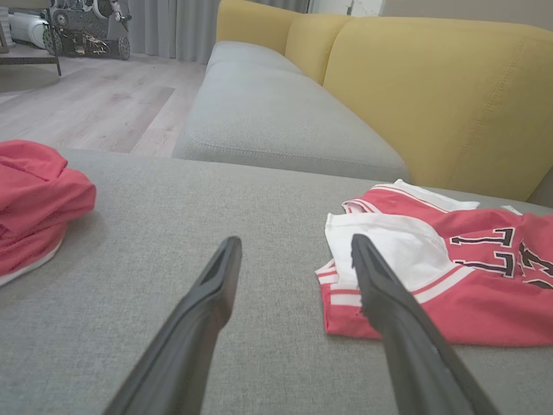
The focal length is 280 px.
Is the grey seat seen at (271, 114) or is the jersey seen at (478, 300) the farther one from the camera? the grey seat
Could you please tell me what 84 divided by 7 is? It is 12
Does the camera see point (10, 218) at a greater distance than point (74, 125)? no
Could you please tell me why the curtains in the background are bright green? The curtains in the background are actually grey, not bright green.
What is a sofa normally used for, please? Sitting or lounging on
What is the depth value of point (285, 249) (mm)? around 266 millimeters
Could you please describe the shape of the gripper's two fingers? Long and narrow, with rounded tips
